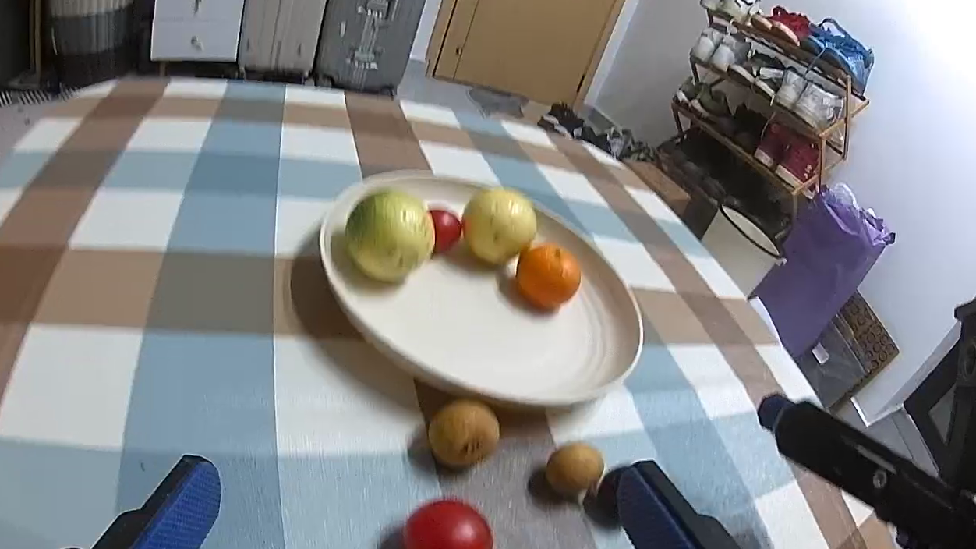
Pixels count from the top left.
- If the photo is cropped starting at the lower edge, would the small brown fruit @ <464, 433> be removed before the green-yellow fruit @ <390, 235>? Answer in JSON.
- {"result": "yes"}
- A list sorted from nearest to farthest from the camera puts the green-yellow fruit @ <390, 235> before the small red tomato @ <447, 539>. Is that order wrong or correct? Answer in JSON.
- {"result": "wrong"}
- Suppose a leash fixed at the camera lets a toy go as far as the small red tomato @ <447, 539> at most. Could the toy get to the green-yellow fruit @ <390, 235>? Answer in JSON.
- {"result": "no"}
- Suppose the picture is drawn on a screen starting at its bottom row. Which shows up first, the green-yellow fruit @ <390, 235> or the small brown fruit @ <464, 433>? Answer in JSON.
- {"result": "the small brown fruit"}
